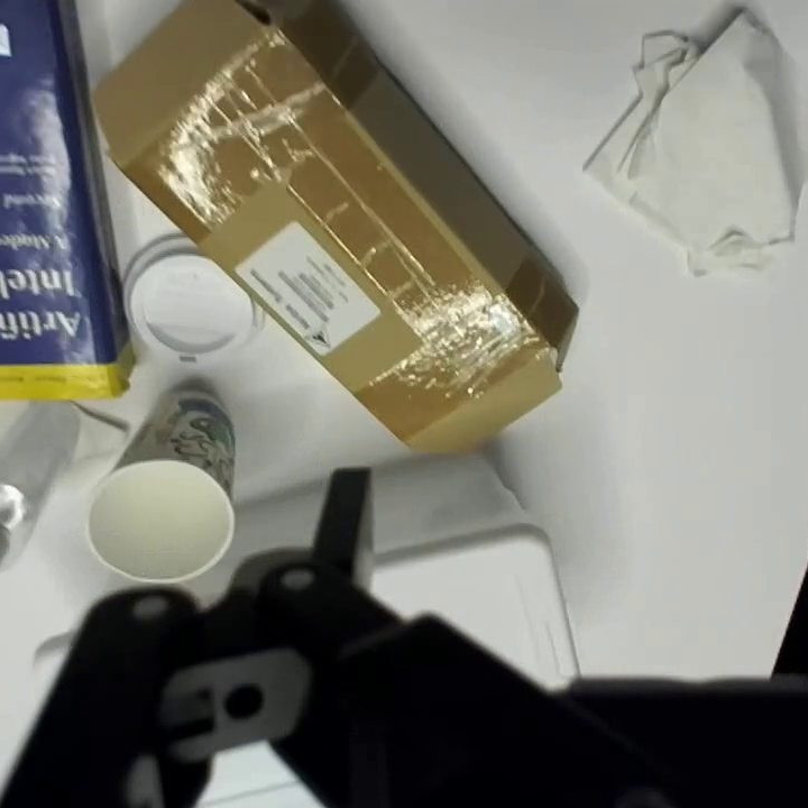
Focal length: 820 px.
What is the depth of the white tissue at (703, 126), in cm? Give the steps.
Real span ~ 14.2 cm
Endpoints: (638, 64), (796, 215)
Span in pixels = sqrt((796 - 638)**2 + (215 - 64)**2) = 219 px
Depth = focal length * real span / span in pixels = 820 * 14.2 / 219 = 53.2 cm
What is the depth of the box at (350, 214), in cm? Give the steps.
Real span ~ 14.2 cm
Endpoints: (262, 304), (435, 130)
Span in pixels = sqrt((435 - 262)**2 + (304 - 130)**2) = 245 px
Depth = focal length * real span / span in pixels = 820 * 14.2 / 245 = 47.5 cm
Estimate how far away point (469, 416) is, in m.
0.54
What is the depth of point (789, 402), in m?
0.62
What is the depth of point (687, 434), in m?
0.62
